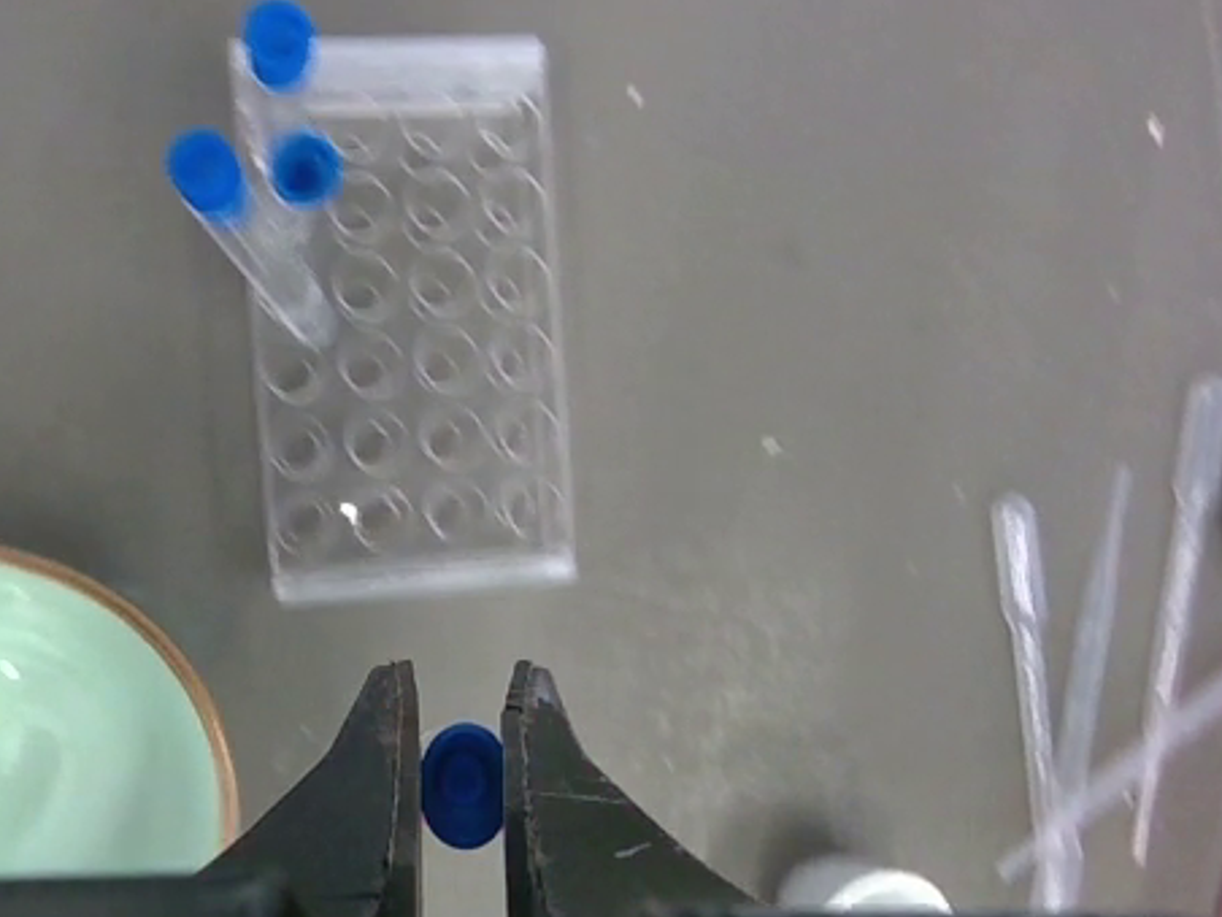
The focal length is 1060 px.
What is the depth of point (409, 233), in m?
0.287
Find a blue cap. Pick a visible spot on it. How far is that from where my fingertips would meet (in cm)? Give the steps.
Where the fingertips would meet: pixel (472, 695), depth ≈ 14.9 cm
Blue cap: pixel (279, 28), depth ≈ 19.7 cm
Ahead = object depth - fingertip depth = 19.7 - 14.9 = 4.8 cm
Right of the fingertips ≈ -3.6 cm
Down from the fingertips ≈ -11.8 cm
Total distance = √(ahead² + right² + down²) = √(4.8² + (-3.6)² + (-11.8)²) = 13.2 cm
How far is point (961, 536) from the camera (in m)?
0.322
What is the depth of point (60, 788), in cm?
26.4
